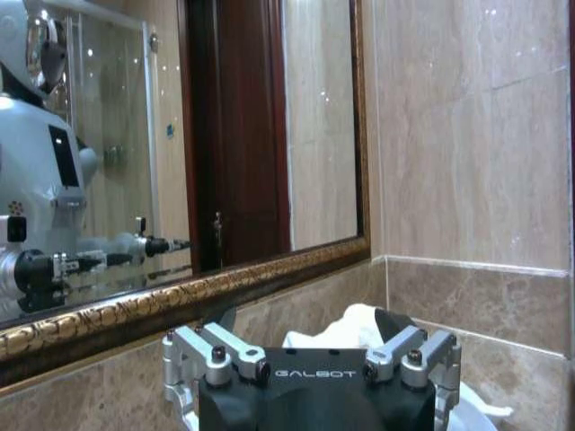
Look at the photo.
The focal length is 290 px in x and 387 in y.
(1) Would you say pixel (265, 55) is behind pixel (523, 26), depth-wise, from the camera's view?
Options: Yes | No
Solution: Yes
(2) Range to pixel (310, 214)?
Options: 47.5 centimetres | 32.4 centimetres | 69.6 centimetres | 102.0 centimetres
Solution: 102.0 centimetres
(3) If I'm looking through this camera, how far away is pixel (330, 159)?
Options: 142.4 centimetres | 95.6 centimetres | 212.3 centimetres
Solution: 95.6 centimetres
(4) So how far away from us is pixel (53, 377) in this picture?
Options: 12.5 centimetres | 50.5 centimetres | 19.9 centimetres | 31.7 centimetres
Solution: 31.7 centimetres
